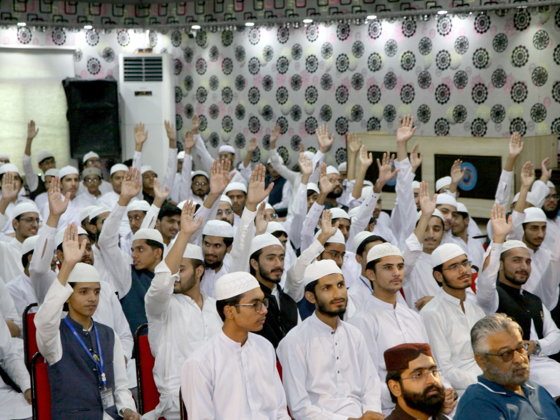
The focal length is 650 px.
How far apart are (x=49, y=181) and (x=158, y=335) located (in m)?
4.11

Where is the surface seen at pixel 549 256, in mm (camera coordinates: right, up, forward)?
(1889, -324, 4544)

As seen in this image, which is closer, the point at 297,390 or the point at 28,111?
the point at 297,390

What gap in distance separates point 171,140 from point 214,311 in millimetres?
3583

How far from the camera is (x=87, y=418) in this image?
271 cm

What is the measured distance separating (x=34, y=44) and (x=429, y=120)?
206 inches

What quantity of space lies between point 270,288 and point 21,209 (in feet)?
7.27

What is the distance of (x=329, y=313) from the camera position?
2.93 meters

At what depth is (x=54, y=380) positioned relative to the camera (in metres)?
2.70

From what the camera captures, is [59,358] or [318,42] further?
[318,42]

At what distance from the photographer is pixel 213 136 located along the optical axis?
9234 millimetres

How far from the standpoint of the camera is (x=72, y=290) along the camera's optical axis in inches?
112

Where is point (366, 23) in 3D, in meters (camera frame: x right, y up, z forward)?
(1.06, 2.28, 7.92)

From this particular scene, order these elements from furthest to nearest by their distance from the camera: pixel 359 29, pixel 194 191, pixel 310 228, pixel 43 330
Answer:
pixel 359 29 > pixel 194 191 > pixel 310 228 > pixel 43 330

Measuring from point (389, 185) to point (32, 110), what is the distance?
16.2ft

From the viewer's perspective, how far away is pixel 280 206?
7.88 metres

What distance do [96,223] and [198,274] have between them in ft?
5.05

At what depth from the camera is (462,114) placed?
7.39 m

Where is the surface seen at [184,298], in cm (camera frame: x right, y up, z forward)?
(-46, -43, 313)

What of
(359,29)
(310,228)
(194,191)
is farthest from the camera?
(359,29)

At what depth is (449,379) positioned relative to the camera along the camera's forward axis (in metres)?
3.25

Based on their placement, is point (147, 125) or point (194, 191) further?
point (147, 125)

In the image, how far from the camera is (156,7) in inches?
357
